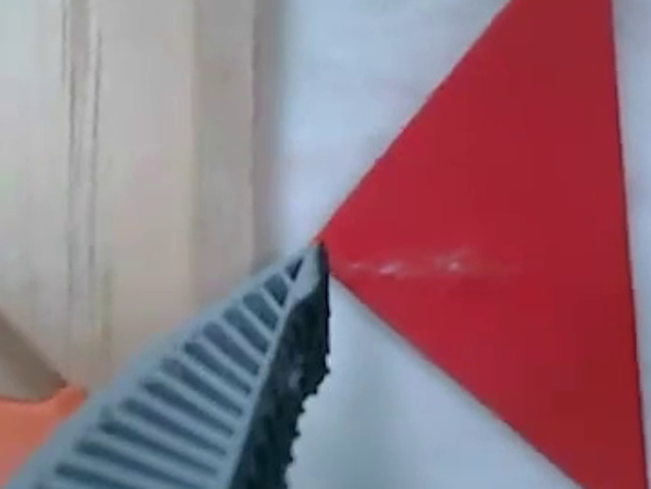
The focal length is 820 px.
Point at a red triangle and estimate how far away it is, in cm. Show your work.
Location: (519, 200)
Endpoints: (322, 239), (623, 216)
Size in pixels = √((623 − 322)² + (239 − 216)²) = 302 px
Actual size ≈ 4.5 cm
Depth = focal length × actual size / size in pixels = 820 × 4.5 / 302 = 12.2 cm
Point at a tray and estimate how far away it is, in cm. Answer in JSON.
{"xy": [230, 57], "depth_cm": 13.0}
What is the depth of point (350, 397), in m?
0.137
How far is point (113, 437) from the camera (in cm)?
8.7
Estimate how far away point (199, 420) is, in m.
0.090
